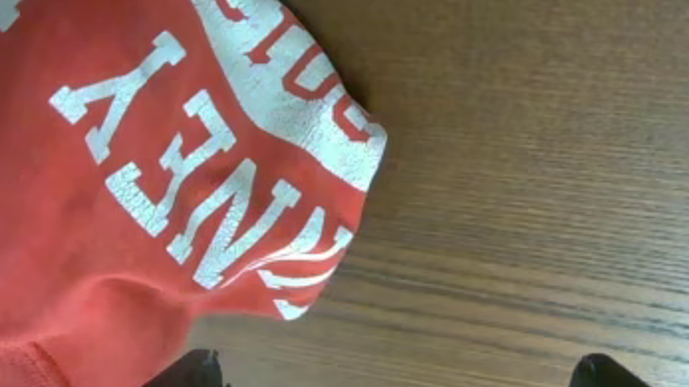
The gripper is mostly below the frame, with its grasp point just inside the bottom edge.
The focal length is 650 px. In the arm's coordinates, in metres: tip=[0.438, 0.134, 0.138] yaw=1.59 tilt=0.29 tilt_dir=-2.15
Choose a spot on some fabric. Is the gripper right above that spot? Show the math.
Fabric: pixel (94, 183)
Where the gripper would land: (494, 141)
Gap right in the image ≈ -0.091 m
Gap up in the image ≈ 0.007 m (measured in the arm's xy plane; from this camera angle, the point appears below the landing spot)
Image right, in the arm's axes = (cos(yaw), sin(yaw)) = (cos(1.59), sin(1.59)) = (-0.019, 1.000)
Image up, in the arm's axes = (-sin(yaw), cos(yaw)) = (-1.000, -0.019)
Move = gap right × image right + gap up × image up = -0.091 × (-0.019, 1.000) + 0.007 × (-1.000, -0.019) = (-0.005, -0.091) m
New position = tip + move = (0.438, 0.134) + (-0.005, -0.091) = (0.433, 0.043) m
Distance to move = √((-0.005)² + (-0.091)²) = 0.091 m
Lined up (within 0.02 m)? 0.091 ≥ 0.02, so no
